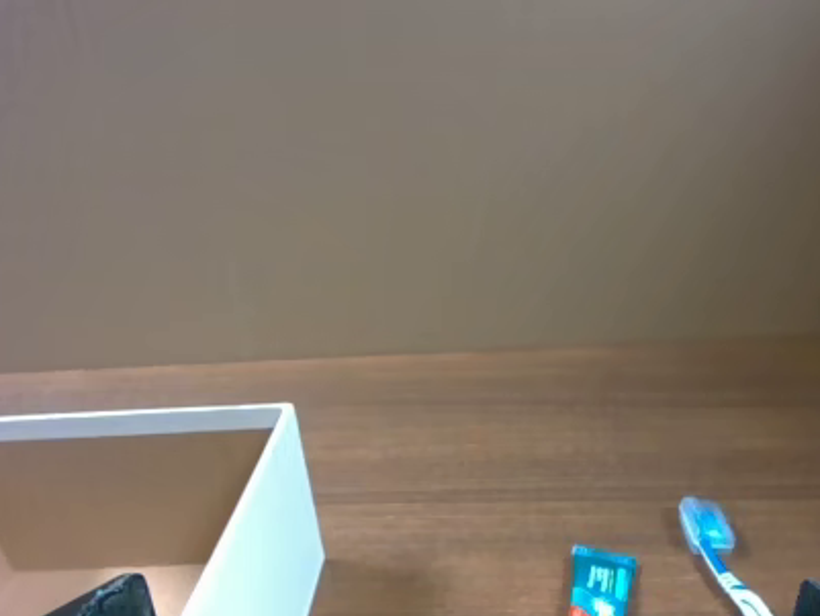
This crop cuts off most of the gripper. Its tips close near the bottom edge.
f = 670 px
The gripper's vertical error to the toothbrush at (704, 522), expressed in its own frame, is 17 centimeters down.
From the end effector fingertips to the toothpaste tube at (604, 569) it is 27 centimeters.
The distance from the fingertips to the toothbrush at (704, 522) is 31 centimeters.
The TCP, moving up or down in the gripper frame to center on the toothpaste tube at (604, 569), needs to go 17 centimeters down.
